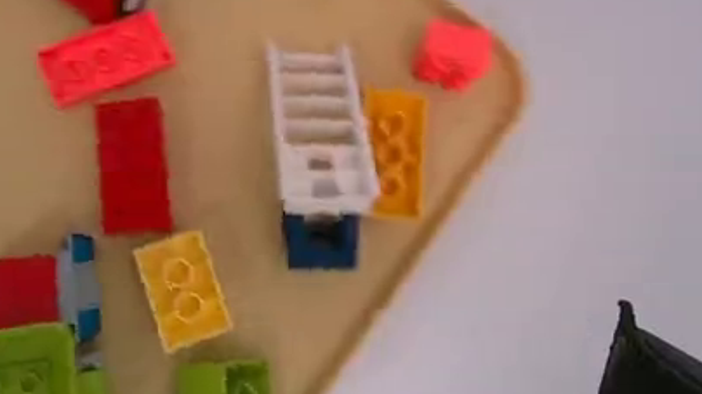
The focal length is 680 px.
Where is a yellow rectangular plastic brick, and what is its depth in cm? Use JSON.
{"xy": [176, 264], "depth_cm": 31.1}
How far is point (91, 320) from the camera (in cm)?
30.9
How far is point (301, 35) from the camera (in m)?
0.37
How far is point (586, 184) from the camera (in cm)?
36.3
